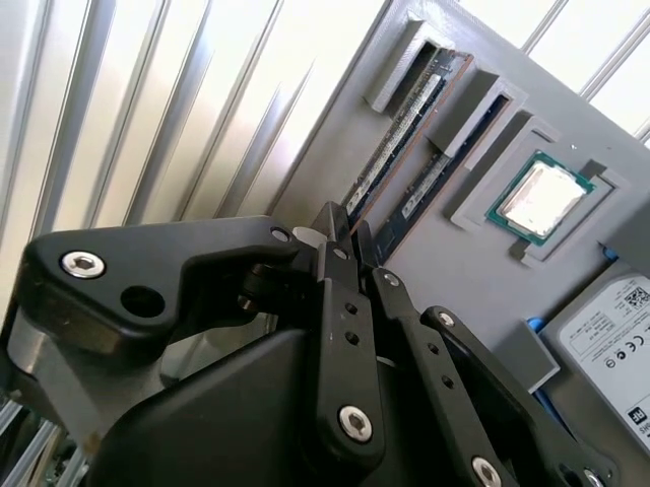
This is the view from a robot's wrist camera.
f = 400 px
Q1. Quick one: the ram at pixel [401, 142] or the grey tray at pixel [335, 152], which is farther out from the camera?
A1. the grey tray

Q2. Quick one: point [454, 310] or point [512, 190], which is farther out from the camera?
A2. point [454, 310]

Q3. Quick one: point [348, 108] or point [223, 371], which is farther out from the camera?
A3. point [348, 108]

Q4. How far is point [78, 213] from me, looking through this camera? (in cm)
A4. about 20.4 centimeters

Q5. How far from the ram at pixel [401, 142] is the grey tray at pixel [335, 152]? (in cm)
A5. about 5.3 centimeters

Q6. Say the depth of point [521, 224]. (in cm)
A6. about 19.3 centimeters

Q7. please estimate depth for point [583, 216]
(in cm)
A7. about 19.5 centimeters

